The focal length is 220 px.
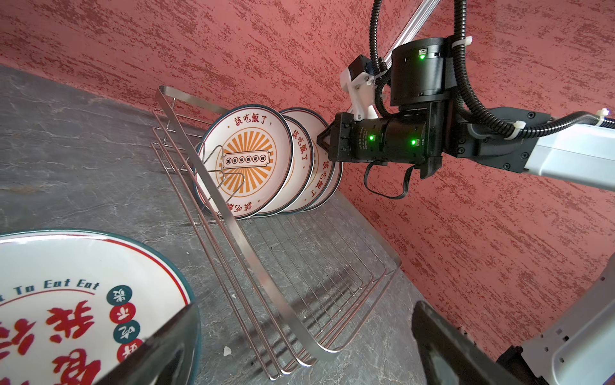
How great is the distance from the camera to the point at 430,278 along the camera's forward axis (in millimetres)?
698

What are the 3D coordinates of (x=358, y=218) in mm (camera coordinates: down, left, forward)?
(92, -192, 782)

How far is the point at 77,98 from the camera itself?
0.364 m

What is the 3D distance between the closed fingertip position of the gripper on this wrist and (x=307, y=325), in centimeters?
25.7

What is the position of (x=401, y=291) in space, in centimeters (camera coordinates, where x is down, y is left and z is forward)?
(24.8, -25.5, 57.2)

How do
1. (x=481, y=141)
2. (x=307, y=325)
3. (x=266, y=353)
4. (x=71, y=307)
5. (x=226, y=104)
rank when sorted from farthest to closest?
(x=226, y=104) > (x=307, y=325) > (x=266, y=353) > (x=481, y=141) > (x=71, y=307)

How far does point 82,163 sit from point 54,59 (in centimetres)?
23.4

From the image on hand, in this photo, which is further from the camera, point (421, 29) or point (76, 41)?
point (421, 29)

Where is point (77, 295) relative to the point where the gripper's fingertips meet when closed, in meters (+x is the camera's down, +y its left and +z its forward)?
(0.033, 0.194, 0.090)

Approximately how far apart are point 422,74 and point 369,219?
26.04 inches

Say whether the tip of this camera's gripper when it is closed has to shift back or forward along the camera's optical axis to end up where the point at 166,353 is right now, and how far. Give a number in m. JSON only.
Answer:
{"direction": "back", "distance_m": 0.020}

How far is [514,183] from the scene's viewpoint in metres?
0.592

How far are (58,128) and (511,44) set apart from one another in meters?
1.037

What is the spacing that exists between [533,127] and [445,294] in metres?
0.628

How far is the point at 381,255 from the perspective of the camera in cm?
66.5

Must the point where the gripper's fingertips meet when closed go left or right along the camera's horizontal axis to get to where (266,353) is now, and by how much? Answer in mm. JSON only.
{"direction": "left", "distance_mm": 44}

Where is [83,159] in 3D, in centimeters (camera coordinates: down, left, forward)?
(-4.0, 29.8, 29.0)

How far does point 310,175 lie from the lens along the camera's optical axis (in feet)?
1.163

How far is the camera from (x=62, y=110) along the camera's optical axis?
0.328m

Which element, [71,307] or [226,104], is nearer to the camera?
[71,307]

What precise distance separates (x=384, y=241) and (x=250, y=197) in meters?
0.602

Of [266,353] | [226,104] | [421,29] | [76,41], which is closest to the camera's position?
[266,353]

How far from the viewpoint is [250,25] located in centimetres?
48.9

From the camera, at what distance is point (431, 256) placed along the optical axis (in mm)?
699

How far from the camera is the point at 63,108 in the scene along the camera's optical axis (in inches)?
13.05

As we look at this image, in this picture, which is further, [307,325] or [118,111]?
[118,111]

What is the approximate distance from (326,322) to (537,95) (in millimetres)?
770
